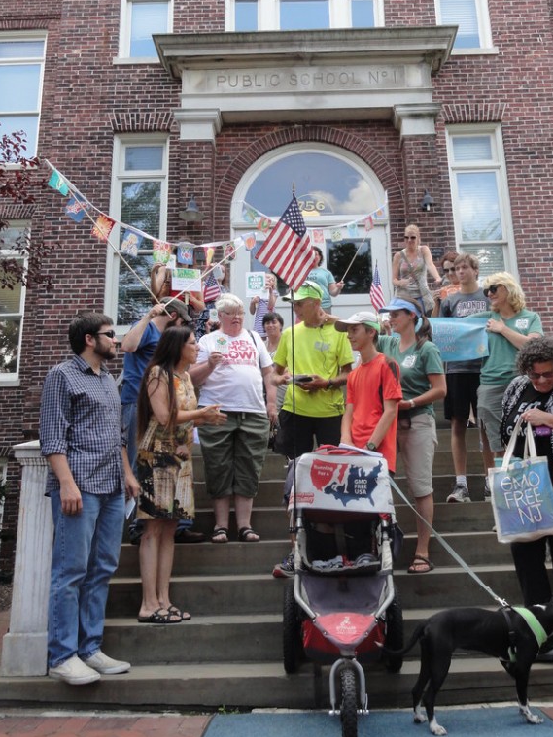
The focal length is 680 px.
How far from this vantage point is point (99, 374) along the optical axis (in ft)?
14.4

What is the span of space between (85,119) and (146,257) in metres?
2.32

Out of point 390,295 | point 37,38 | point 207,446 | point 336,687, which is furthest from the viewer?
point 37,38

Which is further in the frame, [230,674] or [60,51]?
[60,51]

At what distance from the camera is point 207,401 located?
5.39 meters

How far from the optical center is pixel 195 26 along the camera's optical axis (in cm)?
1045

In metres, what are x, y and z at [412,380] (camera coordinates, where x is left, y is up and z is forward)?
(-1.01, -0.09, 5.01)

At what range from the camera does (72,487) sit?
399 cm

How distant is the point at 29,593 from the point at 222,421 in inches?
62.9

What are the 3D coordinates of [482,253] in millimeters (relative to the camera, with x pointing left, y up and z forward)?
(-3029, 1686, 9761)

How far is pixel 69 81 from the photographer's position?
10.3 metres

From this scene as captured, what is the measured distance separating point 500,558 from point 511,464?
4.85 ft

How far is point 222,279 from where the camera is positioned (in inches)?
362

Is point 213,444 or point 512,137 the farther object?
point 512,137

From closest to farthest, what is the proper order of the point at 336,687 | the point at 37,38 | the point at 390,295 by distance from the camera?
the point at 336,687 → the point at 390,295 → the point at 37,38

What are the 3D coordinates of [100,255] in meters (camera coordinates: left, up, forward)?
(2.52, 1.63, 9.80)

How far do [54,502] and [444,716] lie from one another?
251cm

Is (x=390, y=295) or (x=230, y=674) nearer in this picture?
(x=230, y=674)

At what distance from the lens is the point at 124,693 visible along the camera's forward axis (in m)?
4.00

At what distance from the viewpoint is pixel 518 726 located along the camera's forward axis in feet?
11.5

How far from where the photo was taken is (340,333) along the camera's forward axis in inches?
207

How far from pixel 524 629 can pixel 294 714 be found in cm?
134

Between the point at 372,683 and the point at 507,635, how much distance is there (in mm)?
857
